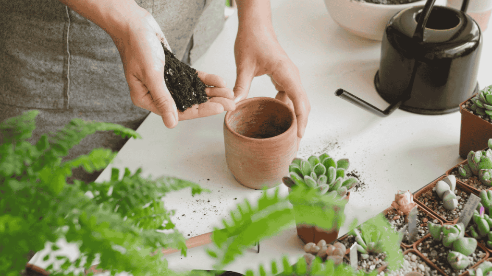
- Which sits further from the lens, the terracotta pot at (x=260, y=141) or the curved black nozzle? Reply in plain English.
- The curved black nozzle.
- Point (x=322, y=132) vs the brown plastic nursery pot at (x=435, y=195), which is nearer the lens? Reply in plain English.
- The brown plastic nursery pot at (x=435, y=195) is closer to the camera.
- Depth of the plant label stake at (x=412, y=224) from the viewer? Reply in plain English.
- I'd say 20 inches.
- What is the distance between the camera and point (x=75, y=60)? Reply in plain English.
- Its depth is about 29 inches.
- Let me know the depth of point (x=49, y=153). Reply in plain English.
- Depth: 16 inches.
